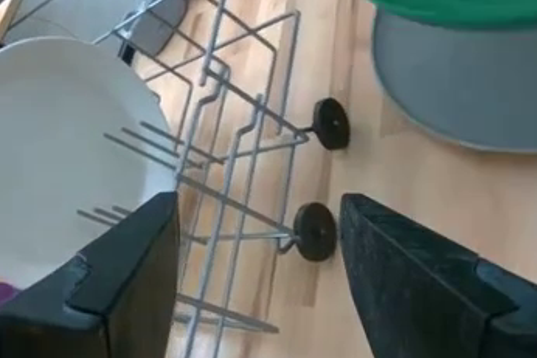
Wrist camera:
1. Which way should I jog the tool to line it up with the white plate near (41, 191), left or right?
left
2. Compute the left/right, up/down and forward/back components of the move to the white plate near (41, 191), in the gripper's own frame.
left by 0.161 m, then down by 0.145 m, then forward by 0.290 m
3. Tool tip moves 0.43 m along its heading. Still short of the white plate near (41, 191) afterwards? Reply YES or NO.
NO
